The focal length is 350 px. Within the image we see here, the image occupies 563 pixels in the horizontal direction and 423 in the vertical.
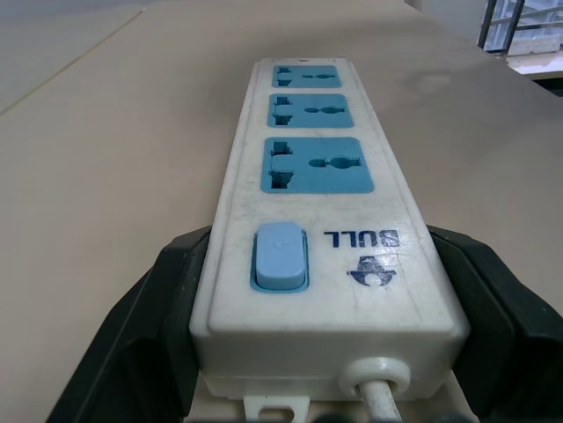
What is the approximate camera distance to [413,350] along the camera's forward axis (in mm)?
68

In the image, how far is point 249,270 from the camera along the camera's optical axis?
76 mm

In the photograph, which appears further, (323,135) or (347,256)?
(323,135)

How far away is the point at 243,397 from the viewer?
0.272 ft

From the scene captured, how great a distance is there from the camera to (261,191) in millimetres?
97

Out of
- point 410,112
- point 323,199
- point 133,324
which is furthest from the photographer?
point 410,112

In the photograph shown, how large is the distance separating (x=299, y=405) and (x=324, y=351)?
2.3 cm

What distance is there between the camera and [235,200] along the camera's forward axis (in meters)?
0.095

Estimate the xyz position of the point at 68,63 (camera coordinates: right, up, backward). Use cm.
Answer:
(-18.0, 12.6, -28.9)

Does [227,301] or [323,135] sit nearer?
[227,301]

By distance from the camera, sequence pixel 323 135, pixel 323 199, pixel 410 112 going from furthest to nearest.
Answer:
1. pixel 410 112
2. pixel 323 135
3. pixel 323 199

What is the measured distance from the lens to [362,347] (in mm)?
68

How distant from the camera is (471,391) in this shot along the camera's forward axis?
0.069 meters

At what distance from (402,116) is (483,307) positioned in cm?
15.0

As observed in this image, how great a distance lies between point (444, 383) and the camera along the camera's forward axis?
0.085 meters

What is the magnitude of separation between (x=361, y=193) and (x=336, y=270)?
1.12 inches

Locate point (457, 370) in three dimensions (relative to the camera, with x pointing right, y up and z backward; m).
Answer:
(0.037, -0.033, -0.072)

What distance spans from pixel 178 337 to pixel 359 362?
0.119 feet

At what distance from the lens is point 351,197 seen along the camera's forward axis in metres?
0.094

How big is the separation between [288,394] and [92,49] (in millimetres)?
354

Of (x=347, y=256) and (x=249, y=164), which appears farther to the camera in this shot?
(x=249, y=164)

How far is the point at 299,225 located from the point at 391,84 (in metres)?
0.182

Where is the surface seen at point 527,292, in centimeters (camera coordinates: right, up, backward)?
(4.6, -1.5, -6.4)
